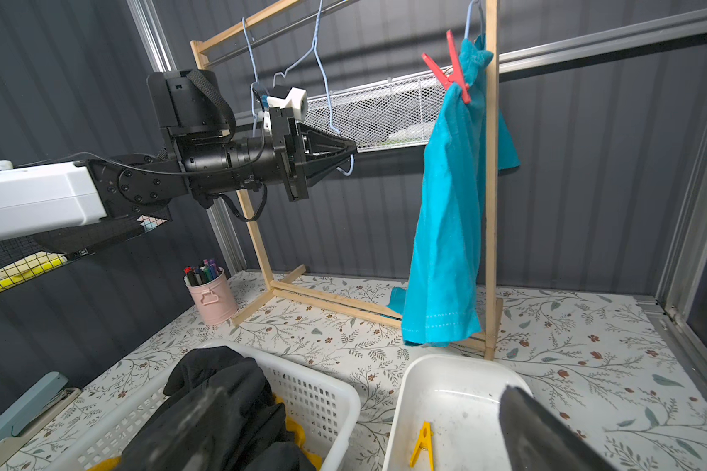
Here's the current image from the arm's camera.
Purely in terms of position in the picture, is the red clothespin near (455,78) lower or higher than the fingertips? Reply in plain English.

The red clothespin near (455,78) is higher in the picture.

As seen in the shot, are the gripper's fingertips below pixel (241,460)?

No.

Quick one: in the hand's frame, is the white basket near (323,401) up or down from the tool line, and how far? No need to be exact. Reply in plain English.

It's 281 mm down in the gripper's frame.

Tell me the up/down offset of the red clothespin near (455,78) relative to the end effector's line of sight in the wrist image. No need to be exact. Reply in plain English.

You need 100 mm up.

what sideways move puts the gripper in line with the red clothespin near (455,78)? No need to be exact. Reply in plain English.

Something like 74 mm to the right.

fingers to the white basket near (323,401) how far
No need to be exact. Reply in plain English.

I'd put it at 353 mm.

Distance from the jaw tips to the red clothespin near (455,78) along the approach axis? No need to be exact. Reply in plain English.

Looks like 214 mm.

